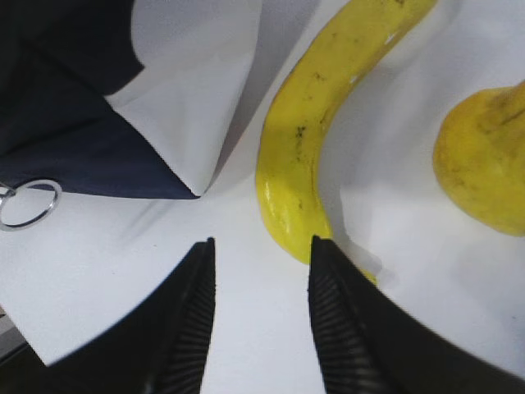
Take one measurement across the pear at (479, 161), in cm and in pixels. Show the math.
Real span ≈ 5.8 cm
Endpoints: (479, 92), (479, 219)
Span in pixels = 219 − 92 = 127 px
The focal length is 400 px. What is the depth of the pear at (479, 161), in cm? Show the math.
Depth = focal length × real span ÷ span in pixels = 400 × 5.8 ÷ 127 = 18.3 cm
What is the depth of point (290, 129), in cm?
20.0
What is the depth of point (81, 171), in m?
0.17
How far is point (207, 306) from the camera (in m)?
0.11
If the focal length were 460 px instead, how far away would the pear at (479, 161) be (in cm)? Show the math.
Depth = focal length × real span ÷ span in pixels = 460 × 5.8 ÷ 127 = 21.0 cm
